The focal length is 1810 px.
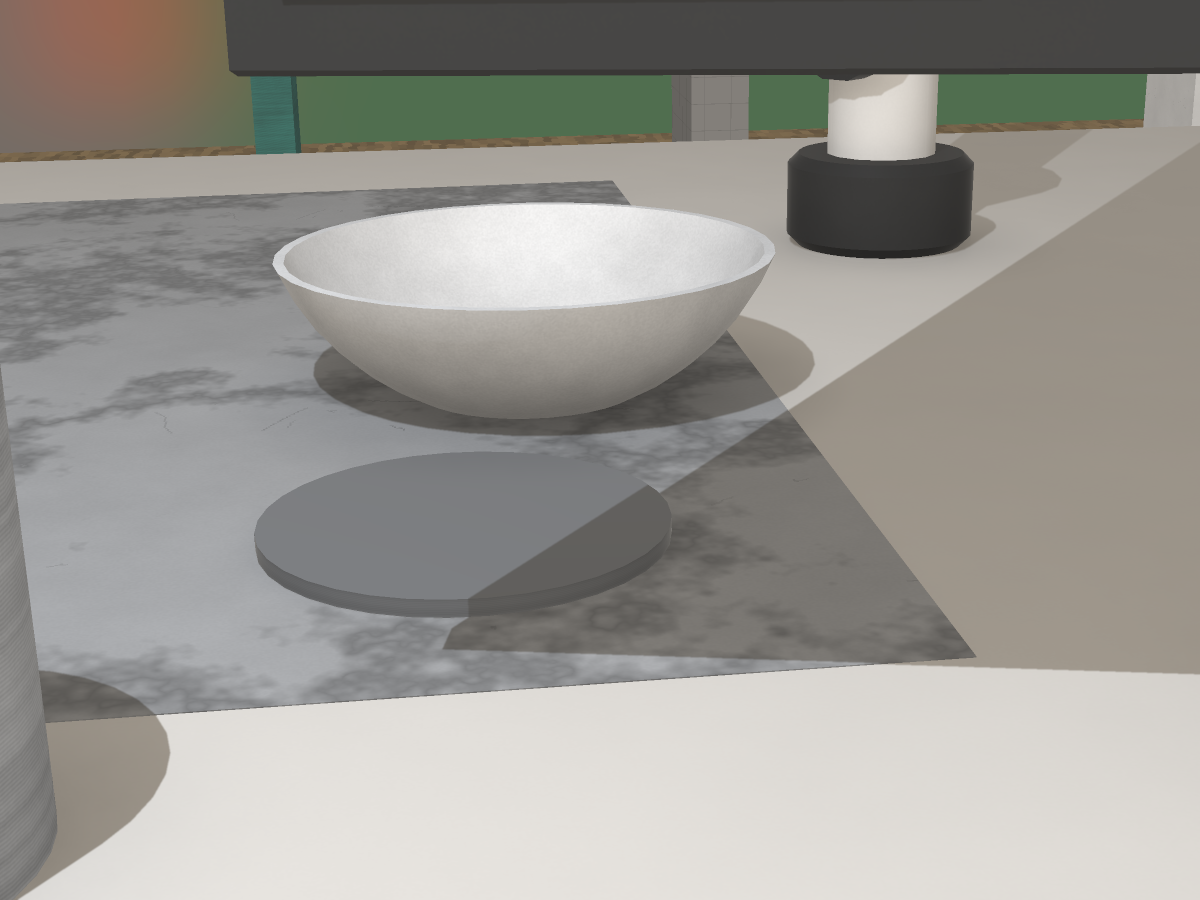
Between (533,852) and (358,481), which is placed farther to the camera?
(358,481)

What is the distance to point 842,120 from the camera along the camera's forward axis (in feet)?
2.233

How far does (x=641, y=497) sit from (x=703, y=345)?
3.17 inches

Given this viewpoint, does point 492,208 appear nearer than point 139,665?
No

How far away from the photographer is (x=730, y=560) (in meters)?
0.395

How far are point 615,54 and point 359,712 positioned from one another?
0.130 m

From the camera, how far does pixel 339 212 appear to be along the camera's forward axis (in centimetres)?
77.9

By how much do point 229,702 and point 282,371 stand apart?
0.224 meters

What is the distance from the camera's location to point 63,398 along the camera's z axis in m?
0.521

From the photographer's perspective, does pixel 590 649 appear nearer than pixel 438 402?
Yes

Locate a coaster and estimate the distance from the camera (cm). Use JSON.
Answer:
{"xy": [463, 534], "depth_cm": 40.2}

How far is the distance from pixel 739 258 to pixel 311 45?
269mm

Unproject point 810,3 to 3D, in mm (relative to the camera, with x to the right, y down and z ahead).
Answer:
(31, -66, 266)

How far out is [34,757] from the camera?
0.278 meters

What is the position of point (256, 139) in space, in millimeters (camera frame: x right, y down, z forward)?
(-489, -442, 2578)

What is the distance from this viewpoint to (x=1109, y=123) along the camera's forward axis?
5081 millimetres

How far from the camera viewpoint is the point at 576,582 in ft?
1.228

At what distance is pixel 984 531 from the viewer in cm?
41.0
